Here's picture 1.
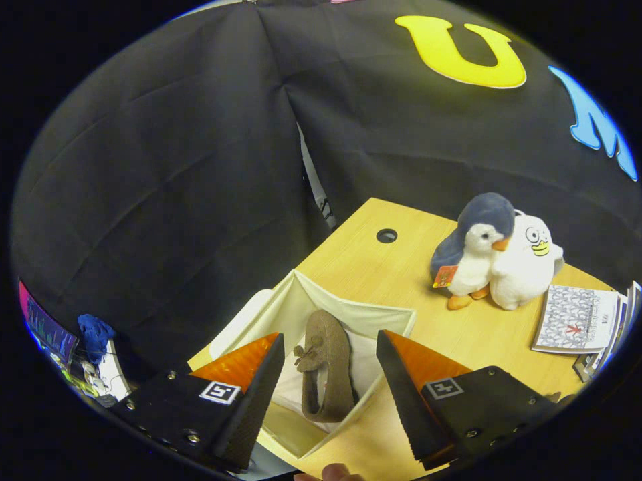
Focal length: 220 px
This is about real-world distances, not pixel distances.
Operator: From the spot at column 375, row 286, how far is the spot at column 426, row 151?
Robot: about 45.7 cm
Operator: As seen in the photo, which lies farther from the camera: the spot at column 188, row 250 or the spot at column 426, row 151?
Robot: the spot at column 188, row 250
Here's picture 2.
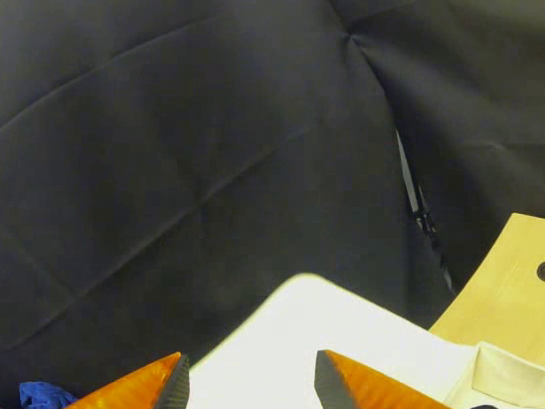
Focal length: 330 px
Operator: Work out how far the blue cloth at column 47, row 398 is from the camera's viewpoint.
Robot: about 49.0 cm
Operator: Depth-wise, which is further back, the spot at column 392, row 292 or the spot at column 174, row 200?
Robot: the spot at column 392, row 292
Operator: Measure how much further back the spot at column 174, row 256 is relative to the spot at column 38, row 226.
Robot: about 13.5 cm
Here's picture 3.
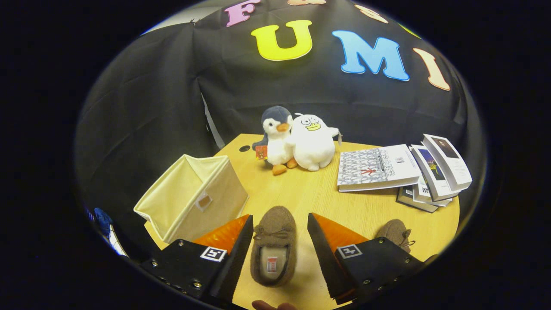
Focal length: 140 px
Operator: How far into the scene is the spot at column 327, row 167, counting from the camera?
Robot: about 47.6 cm
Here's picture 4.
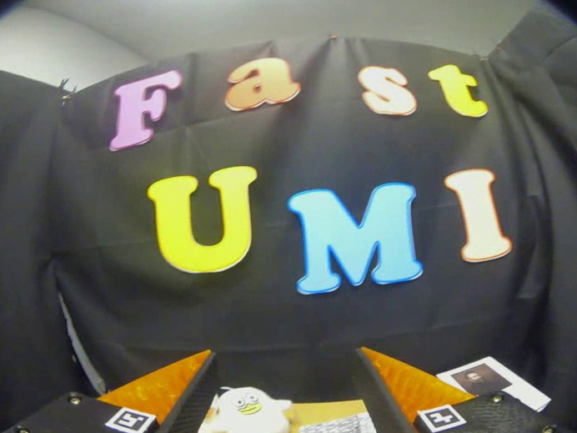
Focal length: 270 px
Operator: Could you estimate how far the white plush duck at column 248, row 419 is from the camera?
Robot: about 38.6 cm
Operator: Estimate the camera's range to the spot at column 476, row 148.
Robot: about 72.3 cm
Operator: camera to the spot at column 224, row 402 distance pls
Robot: about 41.7 cm
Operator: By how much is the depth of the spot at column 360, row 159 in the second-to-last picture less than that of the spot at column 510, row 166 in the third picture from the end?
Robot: 21.1 cm
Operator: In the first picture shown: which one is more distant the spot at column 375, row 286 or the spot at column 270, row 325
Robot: the spot at column 375, row 286
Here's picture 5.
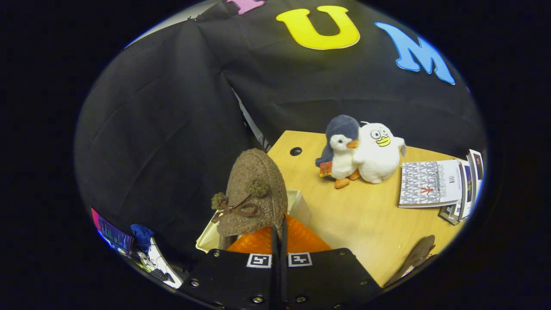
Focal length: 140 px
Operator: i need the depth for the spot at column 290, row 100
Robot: about 68.2 cm
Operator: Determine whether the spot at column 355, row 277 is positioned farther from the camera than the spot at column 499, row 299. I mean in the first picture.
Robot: yep
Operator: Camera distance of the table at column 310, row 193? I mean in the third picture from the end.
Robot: about 39.4 cm
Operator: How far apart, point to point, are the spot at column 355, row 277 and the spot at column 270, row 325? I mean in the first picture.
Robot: about 25.1 cm
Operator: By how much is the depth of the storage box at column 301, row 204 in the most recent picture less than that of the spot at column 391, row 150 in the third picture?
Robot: 5.9 cm
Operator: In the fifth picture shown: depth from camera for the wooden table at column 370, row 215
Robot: about 32.0 cm
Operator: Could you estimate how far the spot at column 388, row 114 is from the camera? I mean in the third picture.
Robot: about 48.5 cm
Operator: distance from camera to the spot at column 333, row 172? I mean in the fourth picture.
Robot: about 77.2 cm
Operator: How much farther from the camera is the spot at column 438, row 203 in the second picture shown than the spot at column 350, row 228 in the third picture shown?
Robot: 61.8 cm
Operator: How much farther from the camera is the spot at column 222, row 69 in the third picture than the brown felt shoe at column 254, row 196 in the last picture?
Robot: 52.5 cm
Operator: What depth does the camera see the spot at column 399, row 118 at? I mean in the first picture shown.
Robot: about 51.7 cm
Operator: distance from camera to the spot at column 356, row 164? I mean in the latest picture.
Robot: about 36.6 cm
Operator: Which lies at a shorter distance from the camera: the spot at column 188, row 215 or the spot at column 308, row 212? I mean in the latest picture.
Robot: the spot at column 308, row 212
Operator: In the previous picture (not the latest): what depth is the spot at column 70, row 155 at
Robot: about 86.0 cm
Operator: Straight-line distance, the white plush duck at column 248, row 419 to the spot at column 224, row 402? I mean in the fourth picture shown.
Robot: about 6.4 cm
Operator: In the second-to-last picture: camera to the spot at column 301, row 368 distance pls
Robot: about 68.1 cm
